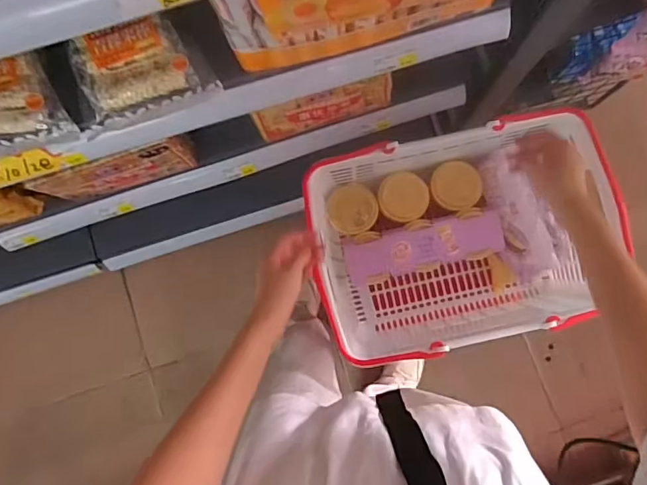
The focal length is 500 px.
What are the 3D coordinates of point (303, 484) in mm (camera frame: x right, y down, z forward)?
(-16, 210, 444)

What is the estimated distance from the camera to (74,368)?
1.32 m

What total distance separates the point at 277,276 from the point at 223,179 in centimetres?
38.7

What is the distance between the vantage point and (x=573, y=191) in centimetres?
51.0

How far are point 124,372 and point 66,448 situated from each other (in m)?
0.23

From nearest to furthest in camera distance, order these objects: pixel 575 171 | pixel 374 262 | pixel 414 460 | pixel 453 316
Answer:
pixel 414 460 → pixel 575 171 → pixel 374 262 → pixel 453 316

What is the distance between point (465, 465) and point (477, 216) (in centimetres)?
41.9

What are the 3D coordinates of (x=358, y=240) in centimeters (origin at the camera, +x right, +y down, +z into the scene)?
(5.8, -0.3, 80.8)

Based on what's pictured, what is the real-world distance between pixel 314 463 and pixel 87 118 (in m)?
0.46

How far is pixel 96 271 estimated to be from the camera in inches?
49.62

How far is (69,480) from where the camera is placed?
1292 millimetres

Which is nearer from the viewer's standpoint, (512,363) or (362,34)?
(362,34)

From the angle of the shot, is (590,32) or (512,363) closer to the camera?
(590,32)

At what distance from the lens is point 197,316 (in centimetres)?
137.8

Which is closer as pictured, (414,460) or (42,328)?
(414,460)

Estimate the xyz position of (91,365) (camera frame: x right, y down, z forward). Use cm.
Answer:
(-59.0, 31.3, 132.5)

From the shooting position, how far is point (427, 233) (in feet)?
2.55

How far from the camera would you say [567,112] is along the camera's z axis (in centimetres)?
70.9

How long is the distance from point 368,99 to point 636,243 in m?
1.02

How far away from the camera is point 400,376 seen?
4.057 feet

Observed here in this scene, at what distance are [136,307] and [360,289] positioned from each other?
2.257 feet

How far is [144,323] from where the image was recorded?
52.26 inches

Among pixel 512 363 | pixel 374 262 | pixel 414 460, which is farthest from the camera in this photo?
pixel 512 363
